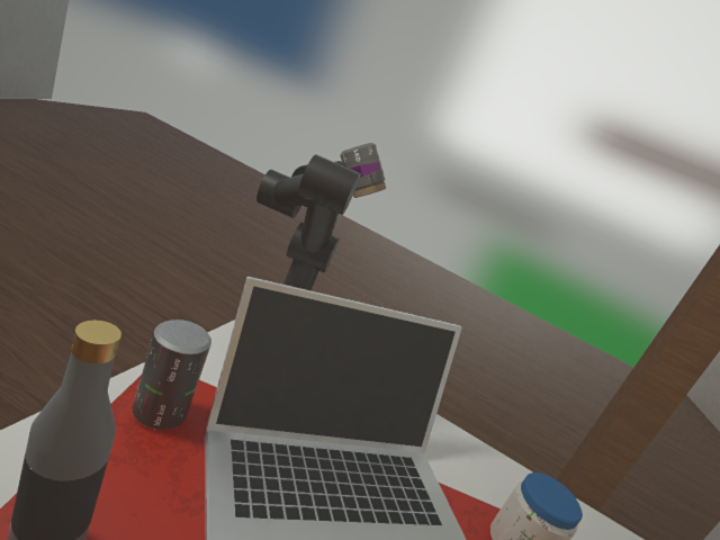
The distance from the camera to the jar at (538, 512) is 61.4 cm.
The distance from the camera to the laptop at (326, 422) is 68.8 cm.
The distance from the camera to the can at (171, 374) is 58.0 cm.
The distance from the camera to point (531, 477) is 65.6 cm.
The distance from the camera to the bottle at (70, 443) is 37.5 cm.
